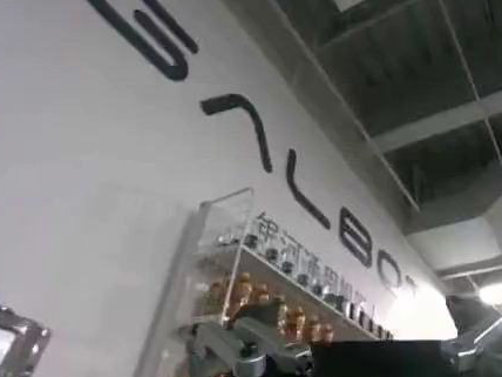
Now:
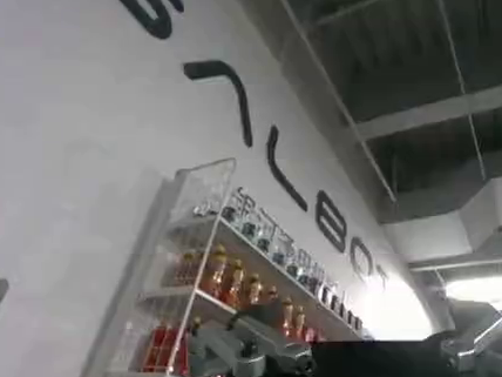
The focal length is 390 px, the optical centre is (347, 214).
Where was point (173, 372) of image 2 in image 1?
out of view
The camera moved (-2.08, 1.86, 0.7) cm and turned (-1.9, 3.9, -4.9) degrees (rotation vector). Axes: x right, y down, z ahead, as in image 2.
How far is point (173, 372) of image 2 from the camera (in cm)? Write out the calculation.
Same point in image 1: out of view, so can't triangulate
Depth ≈ 115.1 cm
